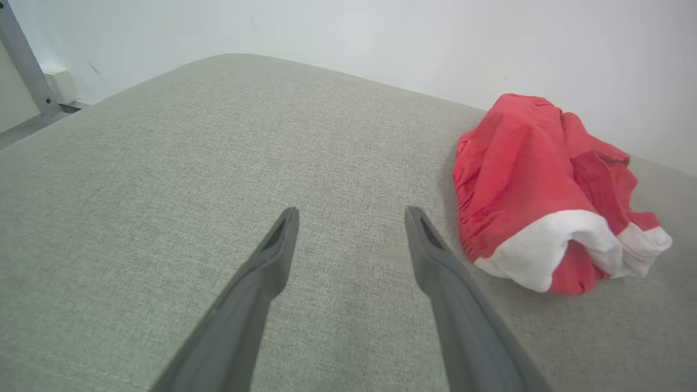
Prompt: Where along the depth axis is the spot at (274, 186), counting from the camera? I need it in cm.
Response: It's roughly 20.7 centimeters from the lens.

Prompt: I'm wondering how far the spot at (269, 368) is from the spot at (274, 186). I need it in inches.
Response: Estimated: 4.9 inches.

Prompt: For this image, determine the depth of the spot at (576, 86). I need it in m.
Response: 0.535 meters.

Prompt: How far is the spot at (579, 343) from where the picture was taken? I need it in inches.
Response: Depth: 6.5 inches.

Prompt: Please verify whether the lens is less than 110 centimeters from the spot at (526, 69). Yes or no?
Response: Yes

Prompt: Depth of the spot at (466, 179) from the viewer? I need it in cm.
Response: About 21.6 centimeters.

